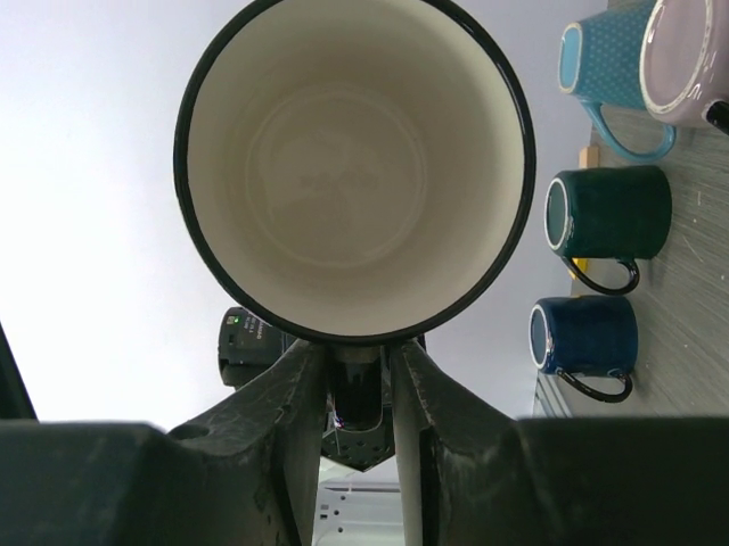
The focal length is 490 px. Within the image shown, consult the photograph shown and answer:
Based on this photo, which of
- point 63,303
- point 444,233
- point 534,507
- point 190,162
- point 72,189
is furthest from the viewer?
point 63,303

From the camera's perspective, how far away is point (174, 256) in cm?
77.4

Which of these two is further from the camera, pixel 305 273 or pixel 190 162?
pixel 305 273

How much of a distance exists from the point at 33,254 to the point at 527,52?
2.622 ft

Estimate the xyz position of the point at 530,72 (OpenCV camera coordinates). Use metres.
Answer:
(0.217, -0.263, 0.642)

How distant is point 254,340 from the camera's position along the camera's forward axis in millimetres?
320

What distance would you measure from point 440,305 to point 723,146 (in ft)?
1.132

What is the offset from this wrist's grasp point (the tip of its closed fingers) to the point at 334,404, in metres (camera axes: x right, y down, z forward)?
(-0.006, 0.016, -0.014)

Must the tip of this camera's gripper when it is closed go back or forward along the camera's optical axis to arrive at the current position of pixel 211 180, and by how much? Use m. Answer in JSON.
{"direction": "back", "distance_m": 0.029}

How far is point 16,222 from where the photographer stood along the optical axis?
769 millimetres

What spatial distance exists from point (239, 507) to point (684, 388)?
17.55 inches

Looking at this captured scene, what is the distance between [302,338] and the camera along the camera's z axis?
0.120m

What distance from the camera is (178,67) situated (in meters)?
0.667

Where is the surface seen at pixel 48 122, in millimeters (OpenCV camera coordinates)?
(-453, -216, 706)

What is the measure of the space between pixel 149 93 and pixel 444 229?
0.674m

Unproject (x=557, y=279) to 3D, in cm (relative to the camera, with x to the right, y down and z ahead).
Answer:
(29.7, 1.0, 75.2)

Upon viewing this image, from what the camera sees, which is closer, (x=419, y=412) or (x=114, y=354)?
(x=419, y=412)

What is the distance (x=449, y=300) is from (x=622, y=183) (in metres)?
0.379

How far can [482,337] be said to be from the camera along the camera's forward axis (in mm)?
801

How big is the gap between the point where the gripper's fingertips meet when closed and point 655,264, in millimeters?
400

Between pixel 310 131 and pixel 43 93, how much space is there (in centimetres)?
73.7

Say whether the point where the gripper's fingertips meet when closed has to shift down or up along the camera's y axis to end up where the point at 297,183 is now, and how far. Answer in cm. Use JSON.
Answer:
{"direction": "up", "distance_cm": 4.5}

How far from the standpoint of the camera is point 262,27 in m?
0.112

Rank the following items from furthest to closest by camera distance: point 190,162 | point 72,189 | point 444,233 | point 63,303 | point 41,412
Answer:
point 41,412 > point 63,303 > point 72,189 > point 444,233 > point 190,162

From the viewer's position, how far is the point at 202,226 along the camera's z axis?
0.115 metres

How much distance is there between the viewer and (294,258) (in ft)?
0.455
